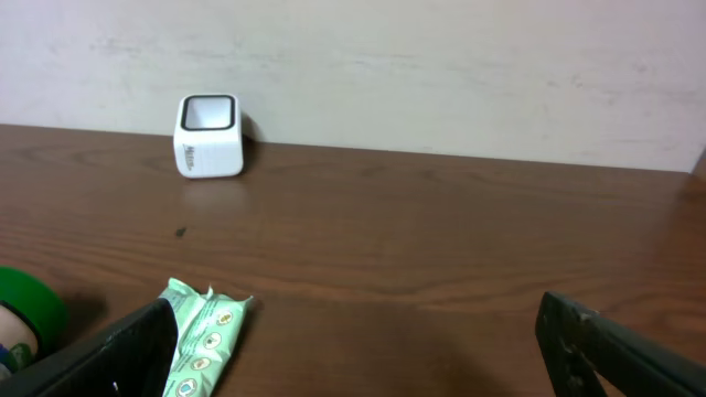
Prompt: How far ahead of the fingertips is the mint packet at [210, 314], measured along the gripper's pointing direction?
Response: 134 mm.

Prompt: From the jaws, how far left or right is the mint packet at [210, 314]?
Response: Left by 106 mm.

Prompt: if the hand moves 300 mm straight ahead, does it still fall short of the jar at [33, 309]
Return a boolean.
Response: False

Prompt: How far should you strafe to line up with the jar at [33, 309]?
Response: Left by 213 mm.

